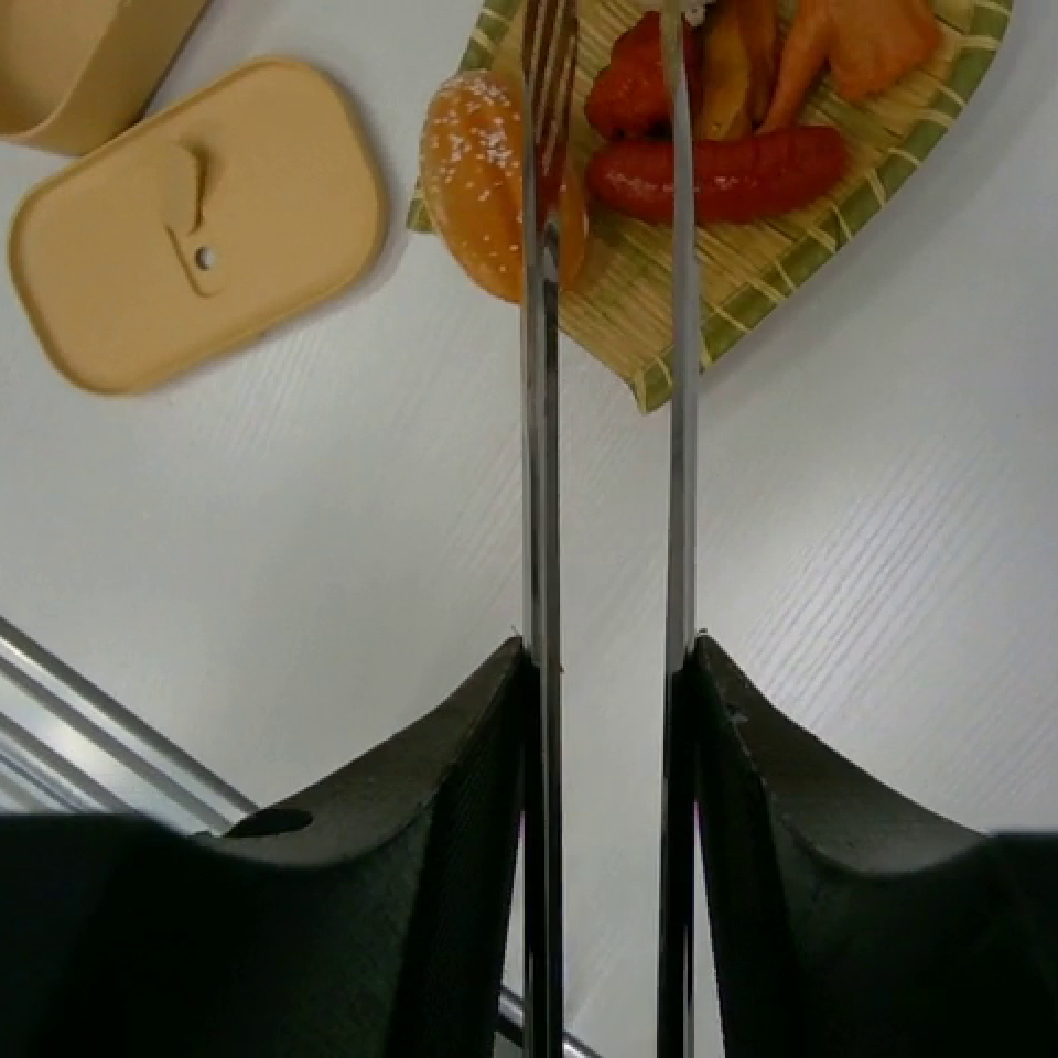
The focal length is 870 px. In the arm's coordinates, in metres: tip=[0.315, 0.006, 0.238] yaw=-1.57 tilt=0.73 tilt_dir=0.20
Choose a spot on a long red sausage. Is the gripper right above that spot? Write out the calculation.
Long red sausage: pixel (752, 177)
Where the gripper would land: (703, 500)
Gap right in the picture ≈ 0.017 m
Gap up in the picture ≈ 0.121 m
Picture right, in the arm's axes = (cos(yaw), sin(yaw)) = (cos(-1.57), sin(-1.57)) = (0.001, -1.000)
Picture up, in the arm's axes = (-sin(yaw), cos(yaw)) = (1.000, 0.001)
Move = gap right × picture right + gap up × picture up = 0.017 × (0.001, -1.000) + 0.121 × (1.000, 0.001) = (0.121, -0.017) m
Goal = tip + move = (0.315, 0.006) + (0.121, -0.017) = (0.436, -0.011) m
Distance to move = √(0.121² + (-0.017)²) = 0.122 m
Lined up (within 0.02 m)? 0.122 ≥ 0.02, so no
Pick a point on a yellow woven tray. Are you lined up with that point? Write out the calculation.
Yellow woven tray: pixel (616, 314)
Where the gripper would land: (703, 500)
Gap right in the picture ≈ -0.034 m
Gap up in the picture ≈ 0.076 m
Picture right, in the arm's axes = (cos(yaw), sin(yaw)) = (cos(-1.57), sin(-1.57)) = (0.001, -1.000)
Picture up, in the arm's axes = (-sin(yaw), cos(yaw)) = (1.000, 0.001)
Move = gap right × picture right + gap up × picture up = -0.034 × (0.001, -1.000) + 0.076 × (1.000, 0.001) = (0.076, 0.034) m
Goal = tip + move = (0.315, 0.006) + (0.076, 0.034) = (0.391, 0.040) m
Distance to move = √(0.076² + 0.034²) = 0.083 m
Lined up (within 0.02 m)? 0.083 ≥ 0.02, so no
